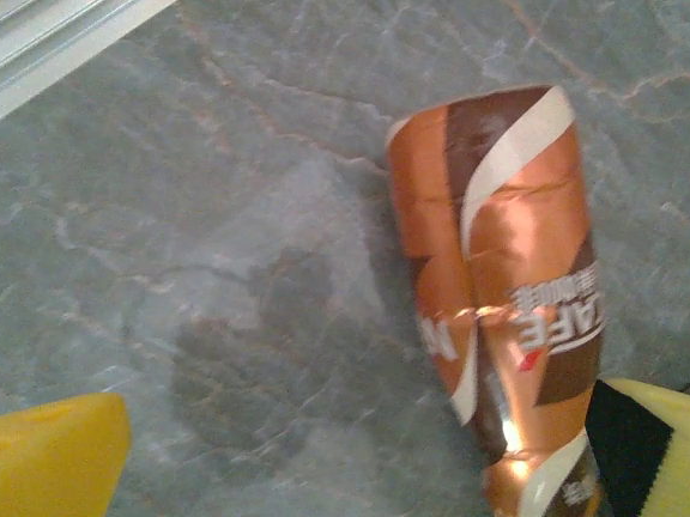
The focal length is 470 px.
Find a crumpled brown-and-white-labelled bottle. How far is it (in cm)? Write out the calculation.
Pixel: (500, 278)
Opposite edges: (418, 323), (600, 295)
Size in pixels = √((600 − 418)² + (323 − 295)²) = 184 px
Real size ≈ 5.4 cm
Distance = focal length × real size / size in pixels = 470 × 5.4 / 184 = 13.8 cm
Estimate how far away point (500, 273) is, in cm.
13.0
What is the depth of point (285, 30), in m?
0.188
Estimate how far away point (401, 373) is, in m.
0.180
